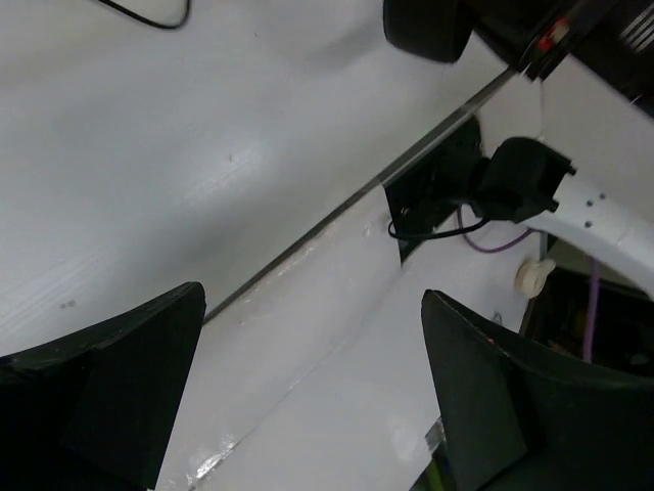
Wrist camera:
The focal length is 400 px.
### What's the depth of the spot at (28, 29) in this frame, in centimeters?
23.1 cm

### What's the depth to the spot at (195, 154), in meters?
0.316 m

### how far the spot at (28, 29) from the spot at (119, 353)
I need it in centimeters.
24.4 cm

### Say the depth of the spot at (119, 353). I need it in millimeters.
88 mm

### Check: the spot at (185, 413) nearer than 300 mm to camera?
No

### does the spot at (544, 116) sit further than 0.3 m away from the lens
Yes

